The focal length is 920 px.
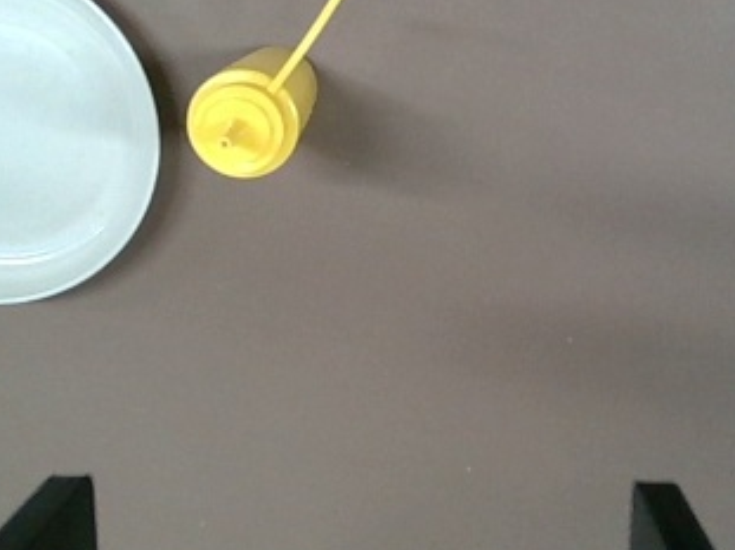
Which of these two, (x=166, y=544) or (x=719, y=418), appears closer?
(x=719, y=418)

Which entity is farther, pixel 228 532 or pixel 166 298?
pixel 228 532

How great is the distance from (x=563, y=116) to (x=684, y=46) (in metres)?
0.081

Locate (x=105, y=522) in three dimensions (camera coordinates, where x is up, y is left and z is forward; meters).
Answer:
(-0.156, 0.166, 0.616)

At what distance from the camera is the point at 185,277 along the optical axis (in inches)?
22.13

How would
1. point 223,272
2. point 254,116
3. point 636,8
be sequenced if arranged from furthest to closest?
point 223,272 > point 636,8 > point 254,116

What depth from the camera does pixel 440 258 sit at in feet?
1.807

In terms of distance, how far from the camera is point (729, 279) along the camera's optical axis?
549 mm

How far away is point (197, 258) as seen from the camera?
55.8cm

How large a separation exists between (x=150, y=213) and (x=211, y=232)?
3.8 cm

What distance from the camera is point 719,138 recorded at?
0.522m

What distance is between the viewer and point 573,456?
1.932 ft

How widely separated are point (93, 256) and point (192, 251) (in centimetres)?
5.6

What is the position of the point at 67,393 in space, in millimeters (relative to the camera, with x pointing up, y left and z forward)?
(-71, 184, 589)

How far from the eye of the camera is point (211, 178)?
0.543 metres

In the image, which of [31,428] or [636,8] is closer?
[636,8]

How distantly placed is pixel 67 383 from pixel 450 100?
0.293 meters

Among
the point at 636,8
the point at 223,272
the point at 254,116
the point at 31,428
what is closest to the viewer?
the point at 254,116

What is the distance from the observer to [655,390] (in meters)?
0.573

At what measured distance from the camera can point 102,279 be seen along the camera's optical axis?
22.23 inches

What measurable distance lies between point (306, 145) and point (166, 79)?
0.289ft

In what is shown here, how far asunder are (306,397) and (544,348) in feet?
0.495

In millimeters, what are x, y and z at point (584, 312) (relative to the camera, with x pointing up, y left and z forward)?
(-23, -133, 558)
